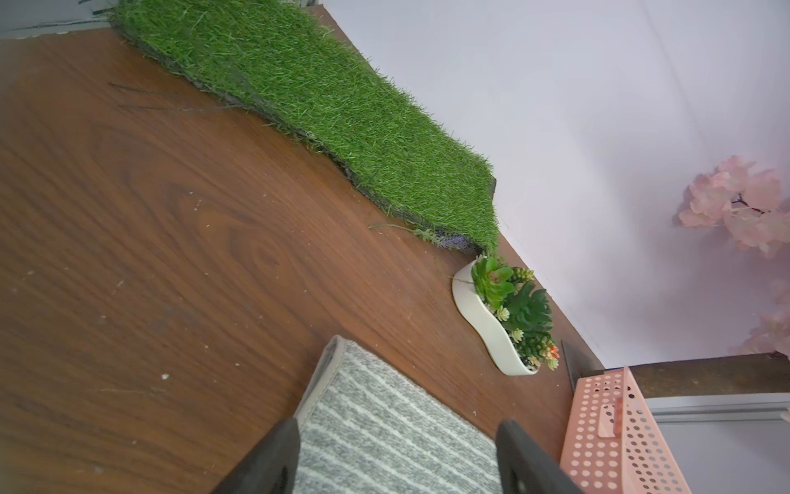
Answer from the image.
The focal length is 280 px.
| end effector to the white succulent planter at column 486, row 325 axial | 22.5 cm |
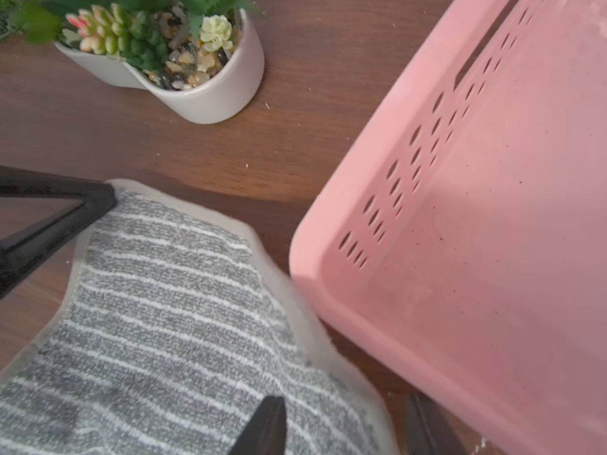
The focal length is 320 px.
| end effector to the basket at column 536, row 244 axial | 8.9 cm |
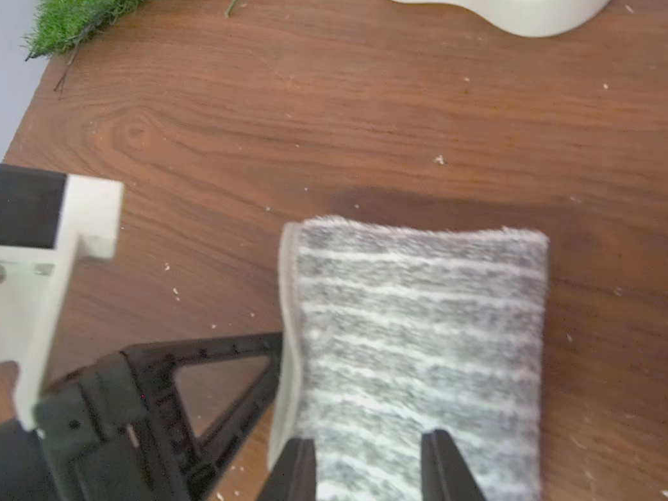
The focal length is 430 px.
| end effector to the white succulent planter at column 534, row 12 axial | 17.5 cm |
